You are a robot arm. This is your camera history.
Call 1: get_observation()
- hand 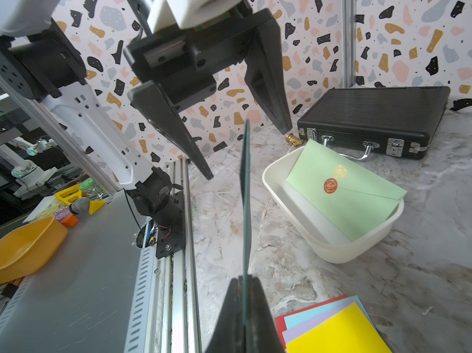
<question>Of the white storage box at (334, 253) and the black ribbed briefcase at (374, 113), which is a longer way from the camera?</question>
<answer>black ribbed briefcase</answer>
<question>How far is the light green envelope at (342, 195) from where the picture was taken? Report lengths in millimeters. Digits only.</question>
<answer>354</answer>
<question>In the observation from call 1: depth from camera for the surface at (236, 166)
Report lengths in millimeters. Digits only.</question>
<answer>622</answer>
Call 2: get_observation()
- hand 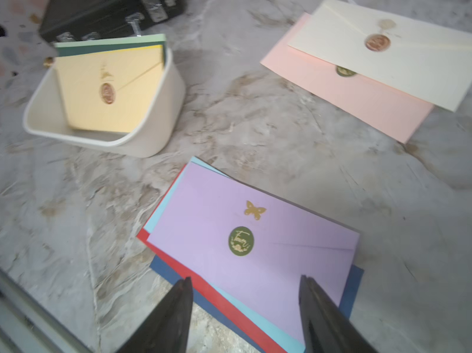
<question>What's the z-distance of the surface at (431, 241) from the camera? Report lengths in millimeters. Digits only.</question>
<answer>178</answer>
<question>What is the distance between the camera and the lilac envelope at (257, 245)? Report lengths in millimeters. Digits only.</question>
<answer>222</answer>
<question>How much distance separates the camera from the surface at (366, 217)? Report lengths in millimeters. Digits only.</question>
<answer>200</answer>
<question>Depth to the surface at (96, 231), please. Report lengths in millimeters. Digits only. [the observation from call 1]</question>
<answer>638</answer>
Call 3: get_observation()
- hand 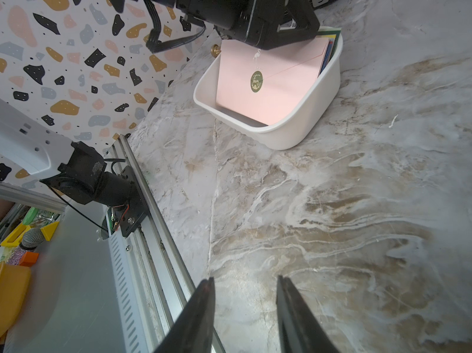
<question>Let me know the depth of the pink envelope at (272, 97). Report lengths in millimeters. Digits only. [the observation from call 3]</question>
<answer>300</answer>
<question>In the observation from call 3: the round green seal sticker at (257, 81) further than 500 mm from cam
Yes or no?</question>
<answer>no</answer>
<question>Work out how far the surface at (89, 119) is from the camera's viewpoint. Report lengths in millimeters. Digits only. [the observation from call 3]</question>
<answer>642</answer>
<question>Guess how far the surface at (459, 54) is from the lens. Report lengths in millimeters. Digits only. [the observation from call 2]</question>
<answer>220</answer>
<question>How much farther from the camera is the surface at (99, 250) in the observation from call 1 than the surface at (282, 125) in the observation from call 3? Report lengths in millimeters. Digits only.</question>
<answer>328</answer>
